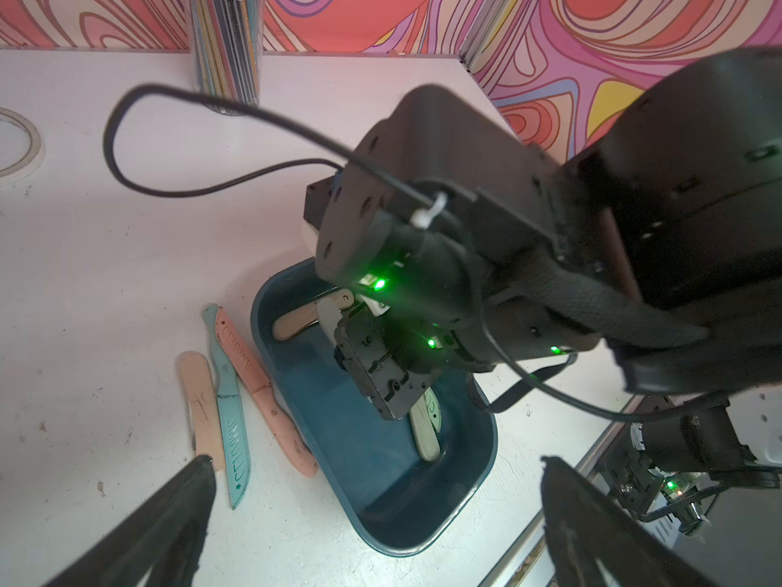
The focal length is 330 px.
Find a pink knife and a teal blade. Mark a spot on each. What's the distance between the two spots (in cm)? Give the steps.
Pink knife: pixel (233, 345), depth: about 30.3 cm
Teal blade: pixel (227, 394), depth: about 29.0 cm
Difference in the image plane: about 3.8 cm
Depth difference = 30.3 - 29.0 = 1.3 cm
Straight-line distance = sqrt(difference in the image plane^2 + depth difference^2) = sqrt(3.8^2 + 1.3^2) = 4.0 cm
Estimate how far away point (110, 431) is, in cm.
25.9
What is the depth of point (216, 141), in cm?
41.5
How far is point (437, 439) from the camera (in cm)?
34.2
